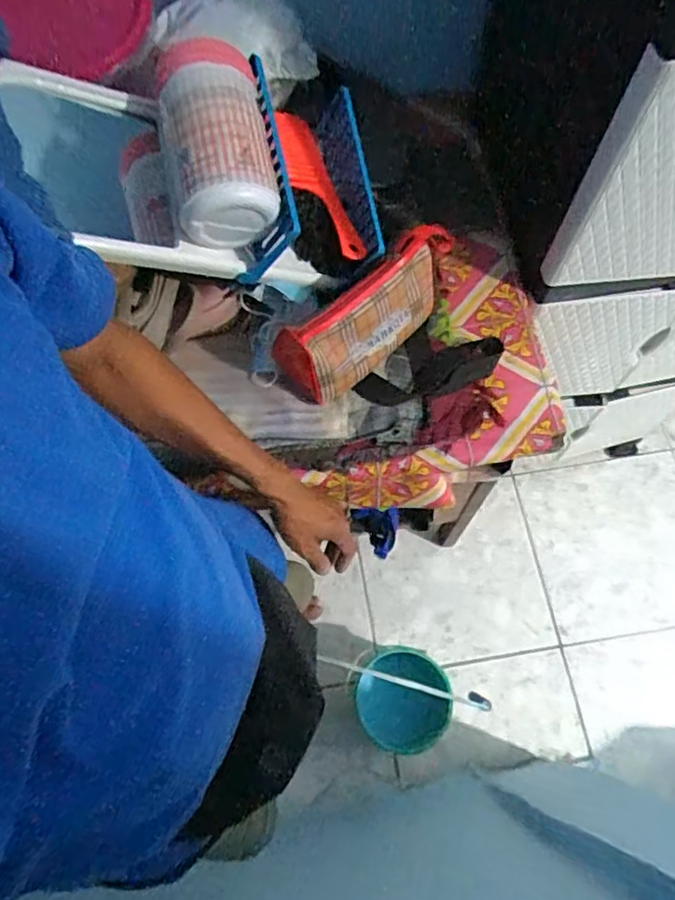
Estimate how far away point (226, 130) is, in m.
0.549
